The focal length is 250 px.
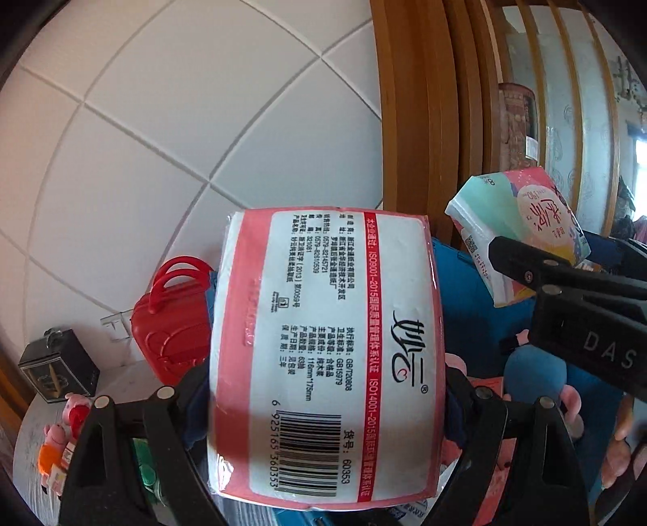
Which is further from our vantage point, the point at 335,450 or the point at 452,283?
the point at 452,283

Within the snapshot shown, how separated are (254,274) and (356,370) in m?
0.049

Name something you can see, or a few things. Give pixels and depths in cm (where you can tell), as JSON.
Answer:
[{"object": "table", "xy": [28, 478]}, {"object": "tissue pack", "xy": [324, 356], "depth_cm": 7.7}, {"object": "black box", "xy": [56, 372]}]

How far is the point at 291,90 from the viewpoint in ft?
1.473

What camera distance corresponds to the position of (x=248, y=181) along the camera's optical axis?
1.668 feet

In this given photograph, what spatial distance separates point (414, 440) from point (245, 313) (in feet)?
0.240

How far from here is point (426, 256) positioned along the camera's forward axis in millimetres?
90

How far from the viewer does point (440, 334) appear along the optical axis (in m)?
0.080

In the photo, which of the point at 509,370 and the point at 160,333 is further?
the point at 160,333

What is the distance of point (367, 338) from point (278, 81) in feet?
1.903

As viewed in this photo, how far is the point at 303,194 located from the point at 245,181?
0.144 m

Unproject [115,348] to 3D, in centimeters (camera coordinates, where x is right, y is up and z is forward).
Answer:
(-58.5, -21.2, 49.8)

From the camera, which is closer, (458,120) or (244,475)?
(244,475)

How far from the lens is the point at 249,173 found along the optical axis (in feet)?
1.647

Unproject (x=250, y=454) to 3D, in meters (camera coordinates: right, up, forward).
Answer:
(-0.024, -0.061, 0.064)

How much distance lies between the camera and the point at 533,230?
104 millimetres

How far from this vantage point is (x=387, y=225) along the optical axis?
0.095 metres

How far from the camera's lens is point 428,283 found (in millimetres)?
86
